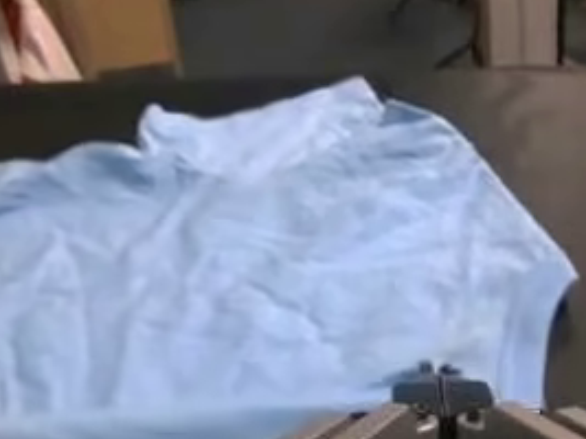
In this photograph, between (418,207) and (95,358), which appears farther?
(418,207)

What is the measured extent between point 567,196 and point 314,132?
0.165m

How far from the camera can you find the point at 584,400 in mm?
250

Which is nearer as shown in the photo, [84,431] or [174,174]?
[84,431]

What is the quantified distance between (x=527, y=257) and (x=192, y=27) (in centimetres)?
332.5

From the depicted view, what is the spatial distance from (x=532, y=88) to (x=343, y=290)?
237mm

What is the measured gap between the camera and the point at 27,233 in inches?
16.03

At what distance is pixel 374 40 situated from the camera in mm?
3020

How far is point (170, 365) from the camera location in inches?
11.88

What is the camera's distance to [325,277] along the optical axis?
33.2 cm

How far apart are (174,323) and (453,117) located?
0.229 meters

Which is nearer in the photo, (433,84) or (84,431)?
(84,431)

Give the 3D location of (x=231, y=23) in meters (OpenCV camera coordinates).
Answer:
(-0.274, -0.922, 3.473)

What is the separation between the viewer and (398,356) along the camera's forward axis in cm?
28.5

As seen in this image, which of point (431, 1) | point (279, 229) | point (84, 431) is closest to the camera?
point (84, 431)

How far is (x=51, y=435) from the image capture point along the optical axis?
0.280 m

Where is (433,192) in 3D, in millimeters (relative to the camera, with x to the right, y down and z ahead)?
(75, -15, 379)

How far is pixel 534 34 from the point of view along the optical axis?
1160mm

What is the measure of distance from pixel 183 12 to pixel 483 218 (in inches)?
140.08

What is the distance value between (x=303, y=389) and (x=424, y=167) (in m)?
0.170

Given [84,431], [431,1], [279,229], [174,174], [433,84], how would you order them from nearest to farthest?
[84,431] < [279,229] < [174,174] < [433,84] < [431,1]

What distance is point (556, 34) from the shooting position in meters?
1.158

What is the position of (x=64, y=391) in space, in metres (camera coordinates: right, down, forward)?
(-0.088, 0.068, 0.300)
